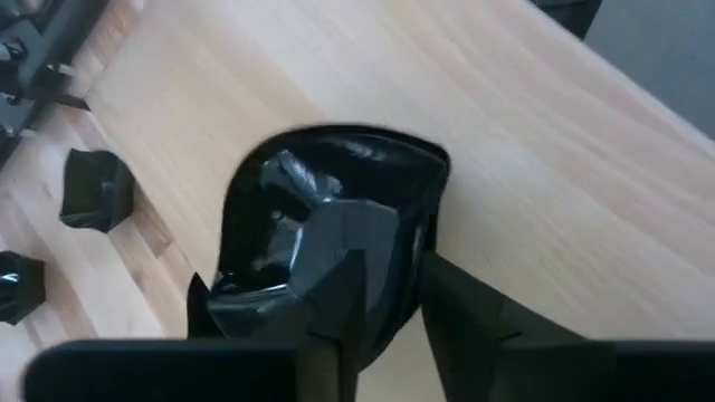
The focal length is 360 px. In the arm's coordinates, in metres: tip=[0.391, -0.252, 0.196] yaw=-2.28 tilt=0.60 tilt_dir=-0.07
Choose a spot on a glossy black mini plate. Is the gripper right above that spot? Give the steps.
Glossy black mini plate: at (324, 241)
Where the gripper would land: (394, 264)
Offset right in the image ≈ -0.023 m
Offset up in the image ≈ 0.007 m
Image right, in the arm's axes = (cos(yaw), sin(yaw)) = (cos(-2.28), sin(-2.28)) = (-0.651, -0.759)
Image up, in the arm's axes = (-sin(yaw), cos(yaw)) = (0.759, -0.651)
Move = offset right * image right + offset up * image up = -0.023 * (-0.651, -0.759) + 0.007 * (0.759, -0.651) = (0.020, 0.013) m
New position = tip + move = (0.391, -0.252) + (0.020, 0.013) = (0.411, -0.239) m
Distance to move = sqrt(0.020^2 + 0.013^2) = 0.024 m
Lined up (within 0.02 m)? 0.024 >= 0.02, so no
